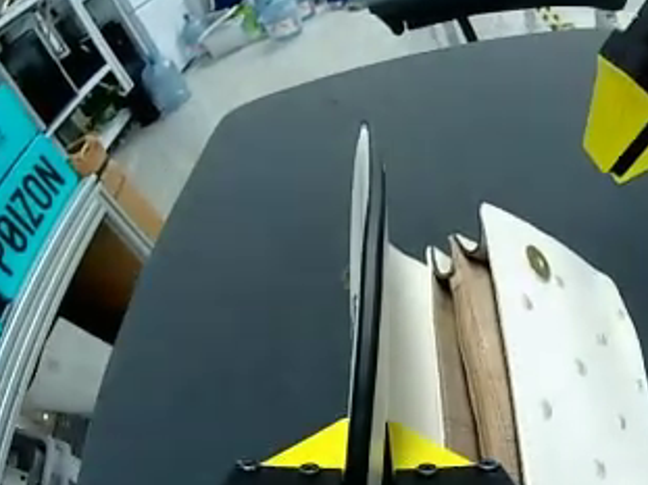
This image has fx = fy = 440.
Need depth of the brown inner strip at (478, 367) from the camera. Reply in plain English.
0.147 metres.

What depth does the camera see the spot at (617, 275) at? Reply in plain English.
0.279 metres from the camera.

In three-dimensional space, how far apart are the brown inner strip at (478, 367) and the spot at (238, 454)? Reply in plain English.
They're about 0.235 metres apart.

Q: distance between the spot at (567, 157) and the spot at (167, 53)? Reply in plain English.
roughly 4.171 metres

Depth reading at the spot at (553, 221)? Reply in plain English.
The spot at (553, 221) sits about 0.336 metres away.

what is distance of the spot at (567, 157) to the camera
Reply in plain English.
About 0.376 metres.

